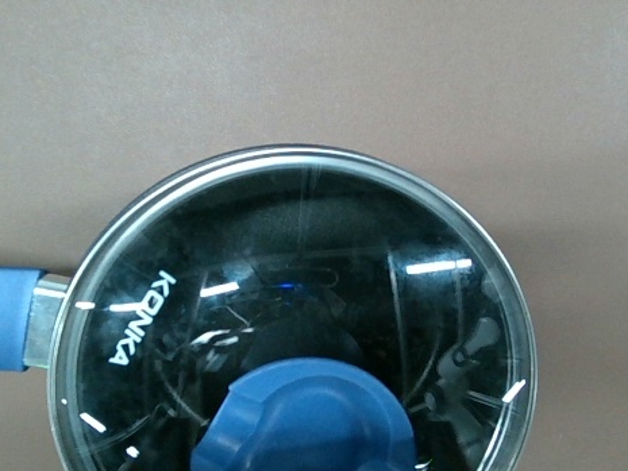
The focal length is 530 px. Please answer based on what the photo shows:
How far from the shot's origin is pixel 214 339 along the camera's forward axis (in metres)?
0.177

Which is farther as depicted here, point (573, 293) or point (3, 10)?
point (573, 293)

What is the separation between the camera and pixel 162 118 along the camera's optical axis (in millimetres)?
255

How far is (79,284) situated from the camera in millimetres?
181

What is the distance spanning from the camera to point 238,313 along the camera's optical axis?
0.177 m

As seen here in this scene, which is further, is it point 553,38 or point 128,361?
point 553,38

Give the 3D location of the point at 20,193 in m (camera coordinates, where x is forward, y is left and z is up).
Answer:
(0.257, 0.140, 0.020)

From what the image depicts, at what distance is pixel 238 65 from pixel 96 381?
15.4cm

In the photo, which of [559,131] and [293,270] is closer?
[293,270]

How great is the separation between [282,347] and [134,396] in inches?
2.20

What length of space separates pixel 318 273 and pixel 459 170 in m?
0.121

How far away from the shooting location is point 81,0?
0.247 metres

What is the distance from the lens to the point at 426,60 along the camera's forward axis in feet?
0.840

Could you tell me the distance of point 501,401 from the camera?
0.190 m

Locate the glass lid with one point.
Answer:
(297, 317)

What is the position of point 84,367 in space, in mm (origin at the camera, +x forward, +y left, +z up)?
(185, 80, -46)

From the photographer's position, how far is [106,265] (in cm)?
18.0
